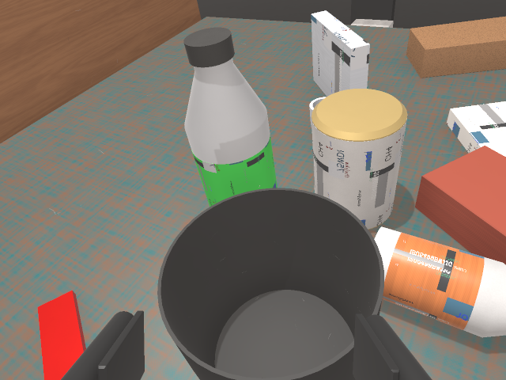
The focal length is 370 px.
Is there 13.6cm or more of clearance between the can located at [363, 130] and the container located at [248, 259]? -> No.
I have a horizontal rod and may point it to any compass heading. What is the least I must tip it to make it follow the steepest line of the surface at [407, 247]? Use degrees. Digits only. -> 1
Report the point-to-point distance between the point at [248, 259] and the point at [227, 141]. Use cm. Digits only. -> 9.1
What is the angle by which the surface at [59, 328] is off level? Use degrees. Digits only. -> 0
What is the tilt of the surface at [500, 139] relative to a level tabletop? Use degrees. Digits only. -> 0
